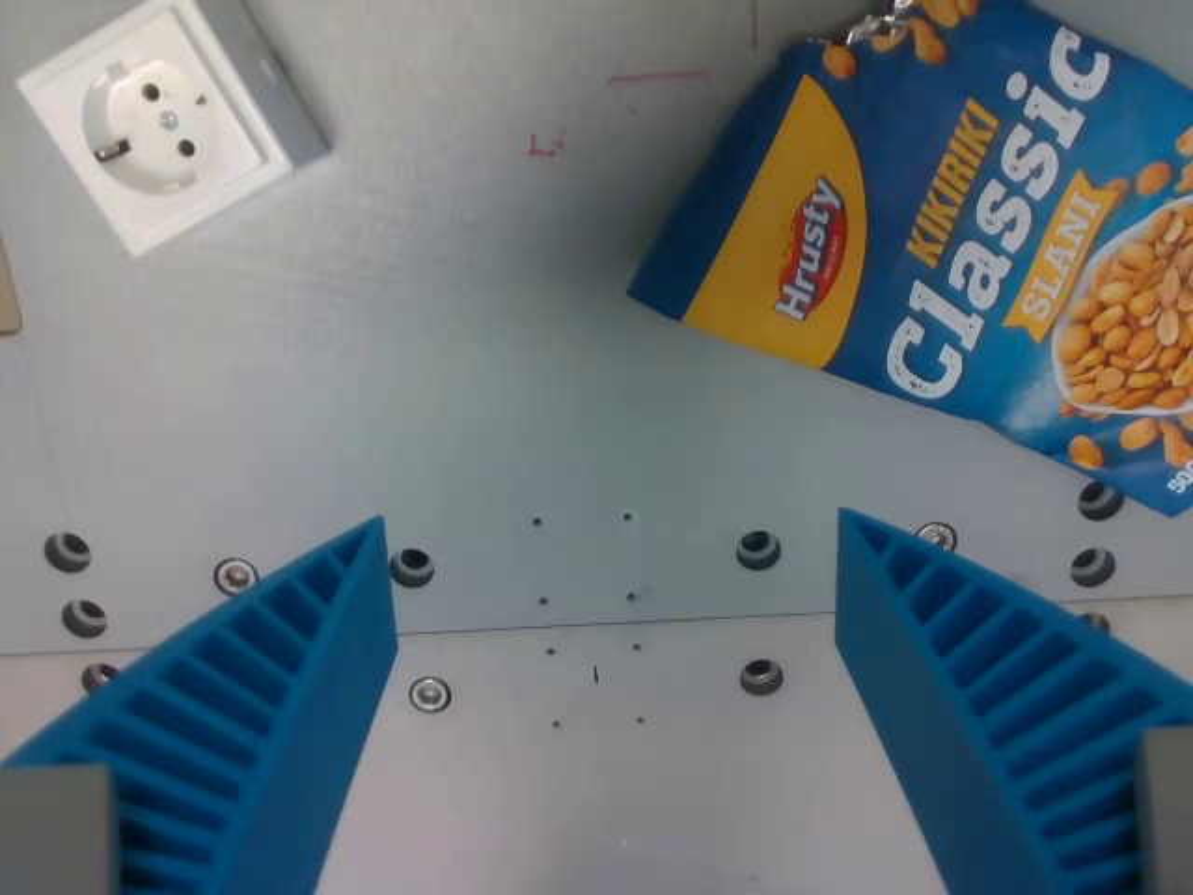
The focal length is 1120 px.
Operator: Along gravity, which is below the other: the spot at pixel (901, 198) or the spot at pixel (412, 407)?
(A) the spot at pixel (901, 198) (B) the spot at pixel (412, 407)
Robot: B
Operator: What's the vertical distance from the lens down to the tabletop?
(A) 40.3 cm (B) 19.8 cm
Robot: A
